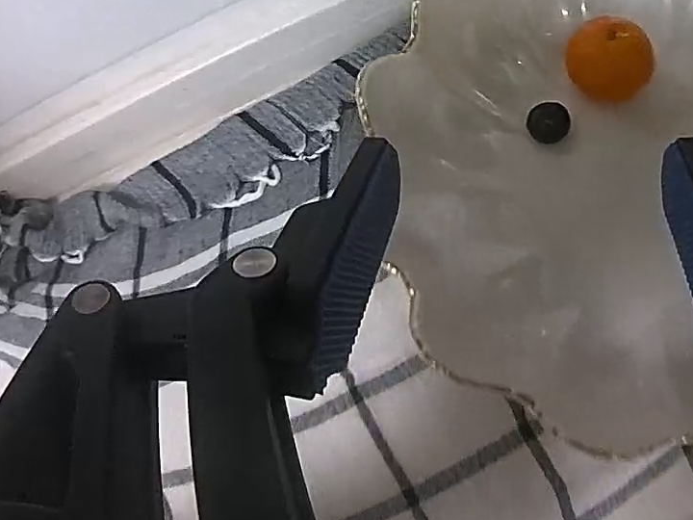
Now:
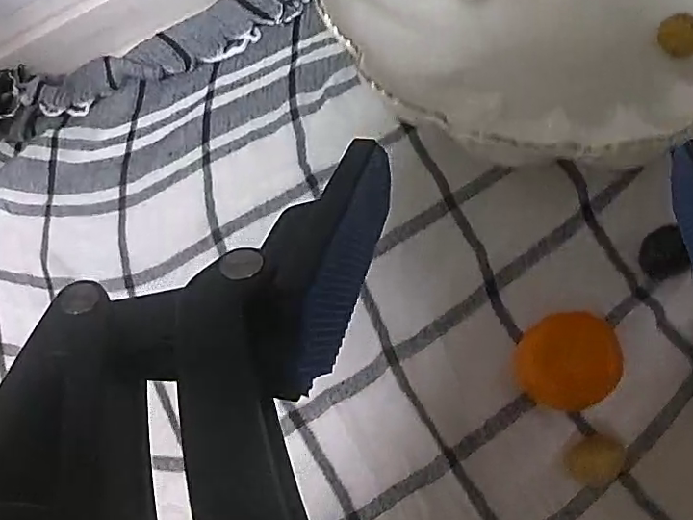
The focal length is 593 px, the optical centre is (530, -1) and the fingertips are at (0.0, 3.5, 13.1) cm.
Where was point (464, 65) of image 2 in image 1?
[537, 249]
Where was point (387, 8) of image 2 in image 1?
[439, 161]
